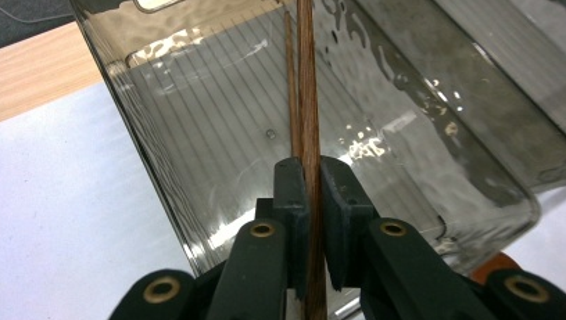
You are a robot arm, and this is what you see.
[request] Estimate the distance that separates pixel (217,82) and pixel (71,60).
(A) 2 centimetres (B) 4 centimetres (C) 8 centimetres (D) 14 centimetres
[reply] (D)
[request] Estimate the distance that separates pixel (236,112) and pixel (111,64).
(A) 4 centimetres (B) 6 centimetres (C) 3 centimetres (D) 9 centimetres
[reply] (D)
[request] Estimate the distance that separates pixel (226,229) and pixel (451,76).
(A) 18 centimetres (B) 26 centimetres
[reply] (A)
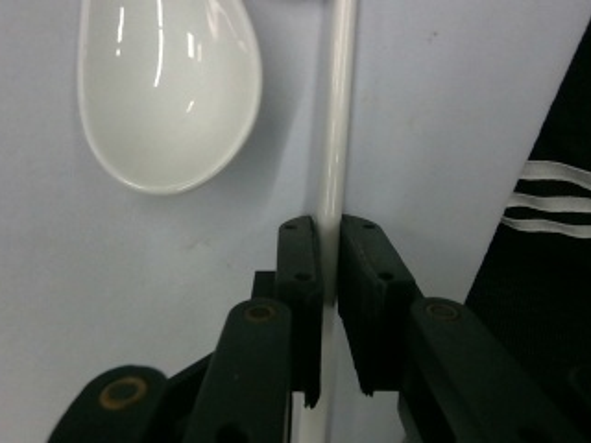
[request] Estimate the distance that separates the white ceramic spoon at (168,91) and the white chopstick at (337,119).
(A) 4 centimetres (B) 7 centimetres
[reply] (A)
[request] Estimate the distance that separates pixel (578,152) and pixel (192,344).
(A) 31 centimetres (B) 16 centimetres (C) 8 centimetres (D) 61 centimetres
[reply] (B)
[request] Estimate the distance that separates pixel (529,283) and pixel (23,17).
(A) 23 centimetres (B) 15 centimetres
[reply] (A)
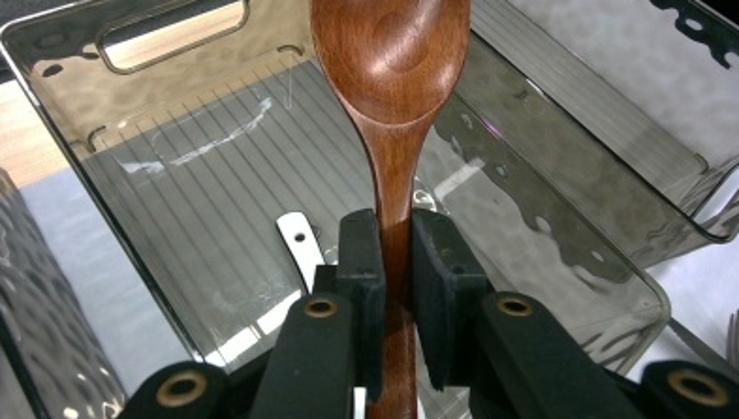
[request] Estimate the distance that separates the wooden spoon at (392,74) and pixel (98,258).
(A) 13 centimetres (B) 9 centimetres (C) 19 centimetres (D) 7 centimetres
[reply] (C)
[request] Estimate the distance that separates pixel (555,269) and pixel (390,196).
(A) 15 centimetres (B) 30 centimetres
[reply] (A)
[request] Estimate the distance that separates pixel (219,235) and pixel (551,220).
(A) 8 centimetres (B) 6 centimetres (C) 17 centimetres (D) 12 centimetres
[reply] (C)
